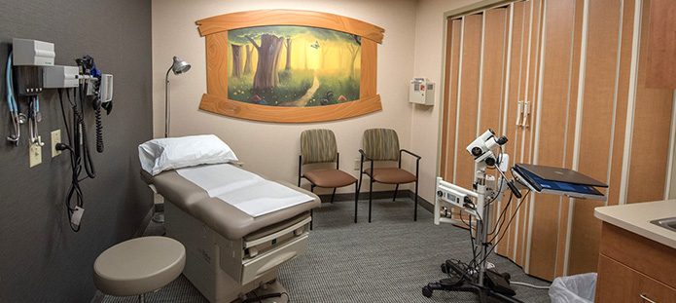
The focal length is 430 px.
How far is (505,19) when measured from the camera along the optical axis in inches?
134

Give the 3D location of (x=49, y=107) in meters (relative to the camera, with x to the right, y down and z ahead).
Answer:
(-1.24, -0.19, 1.83)

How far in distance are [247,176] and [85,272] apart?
1029 millimetres

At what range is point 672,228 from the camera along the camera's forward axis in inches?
69.3

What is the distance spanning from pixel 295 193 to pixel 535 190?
1.29m

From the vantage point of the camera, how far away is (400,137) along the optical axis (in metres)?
4.80

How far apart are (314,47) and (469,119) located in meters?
1.70

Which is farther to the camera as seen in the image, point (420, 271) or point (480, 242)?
point (420, 271)

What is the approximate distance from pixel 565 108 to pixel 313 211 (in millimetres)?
2467

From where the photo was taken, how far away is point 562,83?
282cm

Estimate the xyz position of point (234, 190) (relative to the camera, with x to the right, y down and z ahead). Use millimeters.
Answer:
(-607, 229, 2514)

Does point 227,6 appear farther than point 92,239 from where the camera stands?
Yes

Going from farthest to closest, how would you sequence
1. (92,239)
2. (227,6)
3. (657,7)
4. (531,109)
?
(227,6) > (531,109) > (92,239) > (657,7)

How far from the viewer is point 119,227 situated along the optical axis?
296cm

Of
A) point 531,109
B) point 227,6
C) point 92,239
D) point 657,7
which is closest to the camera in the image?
point 657,7

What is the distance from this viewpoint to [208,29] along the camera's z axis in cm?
405

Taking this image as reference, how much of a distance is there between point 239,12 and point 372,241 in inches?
98.2

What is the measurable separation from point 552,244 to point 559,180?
93 cm

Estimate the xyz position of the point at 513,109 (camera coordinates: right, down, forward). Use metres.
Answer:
(1.35, -0.32, 3.30)

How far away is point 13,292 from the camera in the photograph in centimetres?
155

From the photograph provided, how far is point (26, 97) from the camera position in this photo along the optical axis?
5.37ft

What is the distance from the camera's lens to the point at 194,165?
2.99 metres

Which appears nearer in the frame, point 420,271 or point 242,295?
point 242,295
